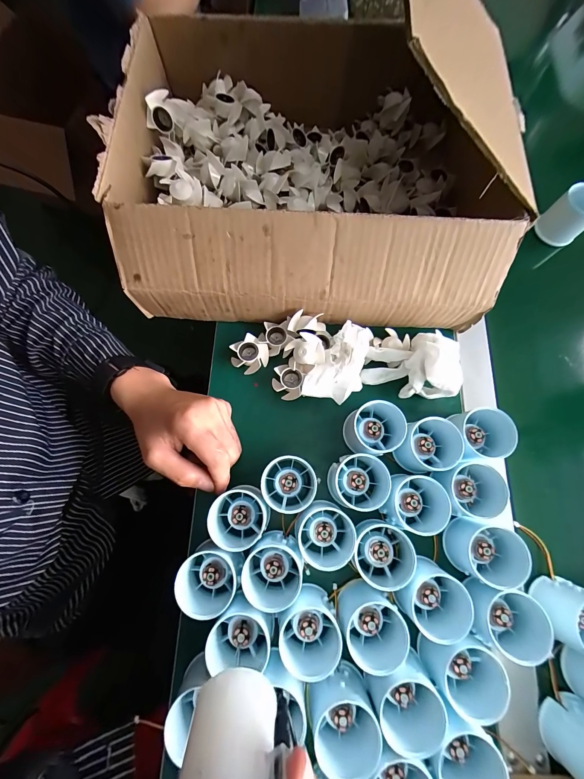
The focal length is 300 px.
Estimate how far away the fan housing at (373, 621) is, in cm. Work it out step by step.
Endpoints: (347, 582), (392, 673)
True span: about 9.1 cm
Span in the image = sqrt((392 - 347)^2 + (673 - 582)^2) = 102 px
Depth = focal length * true span / span in the image = 300 * 9.1 / 102 = 26.8 cm
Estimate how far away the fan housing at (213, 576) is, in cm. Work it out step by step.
Endpoints: (220, 549), (191, 619)
True span: about 6.8 cm
Span in the image = sqrt((220 - 191)^2 + (619 - 549)^2) = 76 px
Depth = focal length * true span / span in the image = 300 * 6.8 / 76 = 26.8 cm
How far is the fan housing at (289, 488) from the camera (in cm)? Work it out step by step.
Endpoints: (289, 455), (289, 514)
True span: about 5.8 cm
Span in the image = 514 - 455 = 59 px
Depth = focal length * true span / span in the image = 300 * 5.8 / 59 = 29.5 cm
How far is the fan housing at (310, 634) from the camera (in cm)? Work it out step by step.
Endpoints: (309, 584), (309, 683)
True span: about 8.8 cm
Span in the image = 683 - 584 = 99 px
Depth = focal length * true span / span in the image = 300 * 8.8 / 99 = 26.7 cm
